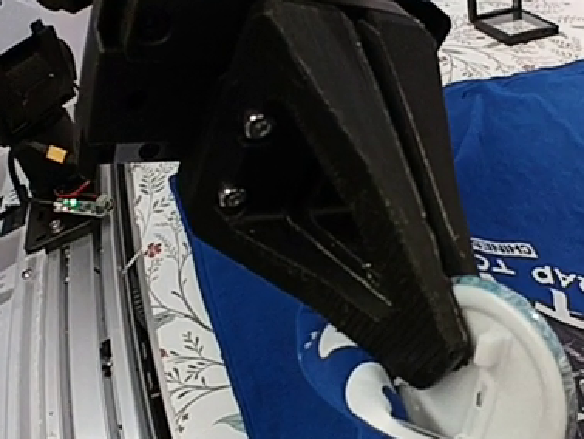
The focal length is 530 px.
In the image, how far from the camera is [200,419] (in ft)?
0.811

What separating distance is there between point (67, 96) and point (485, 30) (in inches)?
16.79

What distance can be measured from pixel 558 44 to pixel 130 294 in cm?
46.4

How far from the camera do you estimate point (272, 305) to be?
29.2cm

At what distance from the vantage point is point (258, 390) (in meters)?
0.250

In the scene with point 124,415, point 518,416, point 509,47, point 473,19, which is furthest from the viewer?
point 473,19

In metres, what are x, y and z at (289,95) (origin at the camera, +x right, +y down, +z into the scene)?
(-0.001, -0.024, 0.099)

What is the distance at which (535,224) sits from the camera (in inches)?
11.23

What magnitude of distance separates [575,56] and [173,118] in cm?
46.2

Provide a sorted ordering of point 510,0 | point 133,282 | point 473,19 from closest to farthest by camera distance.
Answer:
point 133,282, point 473,19, point 510,0

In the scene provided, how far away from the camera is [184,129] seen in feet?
0.419

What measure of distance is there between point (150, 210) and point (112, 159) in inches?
10.79

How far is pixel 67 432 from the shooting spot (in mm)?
257

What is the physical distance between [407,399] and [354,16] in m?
0.084

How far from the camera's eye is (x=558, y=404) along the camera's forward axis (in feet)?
0.235

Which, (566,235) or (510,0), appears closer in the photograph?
(566,235)

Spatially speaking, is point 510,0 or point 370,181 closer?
point 370,181

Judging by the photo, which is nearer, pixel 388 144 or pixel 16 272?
pixel 388 144

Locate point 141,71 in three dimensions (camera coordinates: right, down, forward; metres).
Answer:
(-0.034, -0.032, 0.110)

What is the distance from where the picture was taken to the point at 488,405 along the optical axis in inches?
3.27

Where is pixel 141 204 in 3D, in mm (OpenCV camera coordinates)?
(-121, -12, 412)

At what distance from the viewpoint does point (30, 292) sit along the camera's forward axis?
0.360 metres

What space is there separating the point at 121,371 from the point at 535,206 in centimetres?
26.5
